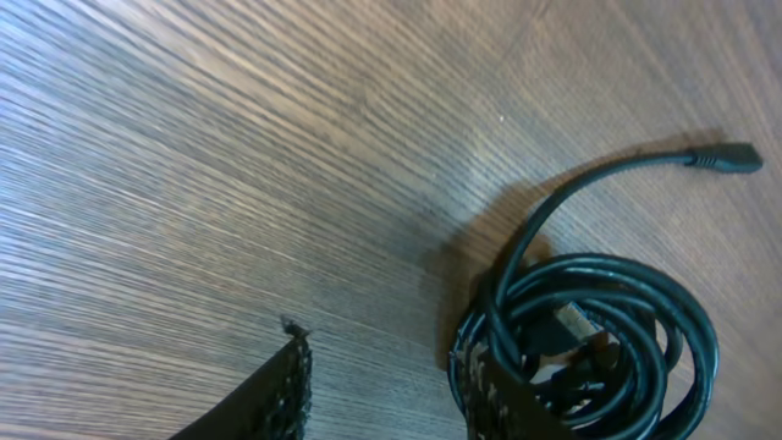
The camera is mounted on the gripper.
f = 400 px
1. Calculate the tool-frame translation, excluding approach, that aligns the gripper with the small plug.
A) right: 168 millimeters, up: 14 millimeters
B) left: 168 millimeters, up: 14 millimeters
A)
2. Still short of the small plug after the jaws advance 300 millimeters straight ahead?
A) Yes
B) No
B)
